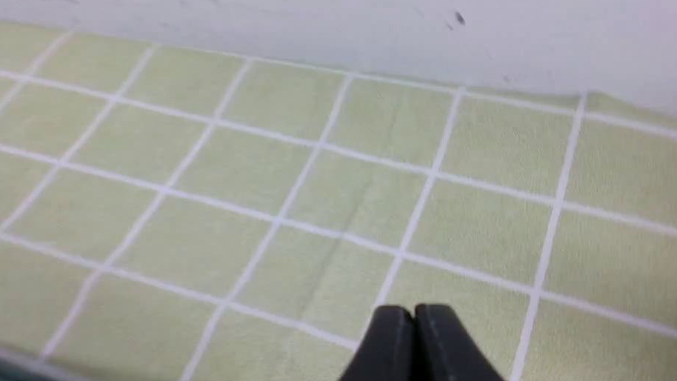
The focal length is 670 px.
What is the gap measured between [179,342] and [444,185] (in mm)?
107

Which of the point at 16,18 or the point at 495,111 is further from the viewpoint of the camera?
the point at 16,18

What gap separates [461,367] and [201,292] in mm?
155

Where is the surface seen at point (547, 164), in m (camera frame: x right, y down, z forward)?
(0.079, -0.010, 0.249)

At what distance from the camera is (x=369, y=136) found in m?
0.27

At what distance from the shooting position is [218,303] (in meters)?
0.23

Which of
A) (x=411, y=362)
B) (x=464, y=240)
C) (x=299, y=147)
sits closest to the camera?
(x=411, y=362)

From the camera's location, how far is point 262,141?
27.7 centimetres

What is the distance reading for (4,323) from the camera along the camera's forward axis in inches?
9.21

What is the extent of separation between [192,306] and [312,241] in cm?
4.5

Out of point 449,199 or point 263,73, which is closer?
point 449,199

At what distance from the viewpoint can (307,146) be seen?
27.1 cm

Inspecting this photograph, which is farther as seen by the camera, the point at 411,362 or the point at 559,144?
the point at 559,144

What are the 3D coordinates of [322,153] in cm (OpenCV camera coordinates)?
(-0.6, -1.5, 26.8)

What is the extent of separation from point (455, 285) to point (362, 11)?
0.12 meters

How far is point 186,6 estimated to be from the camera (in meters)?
0.31

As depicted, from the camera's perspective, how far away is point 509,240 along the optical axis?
22.9 cm

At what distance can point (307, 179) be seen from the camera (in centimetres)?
26.0

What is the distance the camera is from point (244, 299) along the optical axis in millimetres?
228

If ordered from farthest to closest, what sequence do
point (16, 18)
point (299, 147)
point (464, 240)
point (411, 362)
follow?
point (16, 18) > point (299, 147) > point (464, 240) > point (411, 362)

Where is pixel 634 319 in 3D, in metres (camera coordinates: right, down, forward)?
(0.092, 0.040, 0.205)

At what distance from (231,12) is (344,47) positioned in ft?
0.17

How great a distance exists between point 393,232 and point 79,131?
0.478 feet
